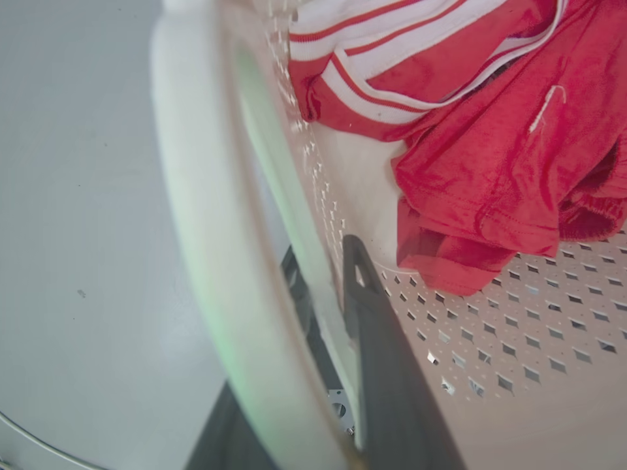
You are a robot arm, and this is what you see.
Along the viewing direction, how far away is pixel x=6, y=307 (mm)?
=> 476 millimetres
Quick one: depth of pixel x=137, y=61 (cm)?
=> 38.6 centimetres
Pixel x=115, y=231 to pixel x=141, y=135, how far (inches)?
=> 5.5 inches
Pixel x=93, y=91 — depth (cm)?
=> 39.6 centimetres
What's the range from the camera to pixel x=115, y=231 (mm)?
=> 454 millimetres
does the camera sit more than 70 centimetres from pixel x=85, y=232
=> no
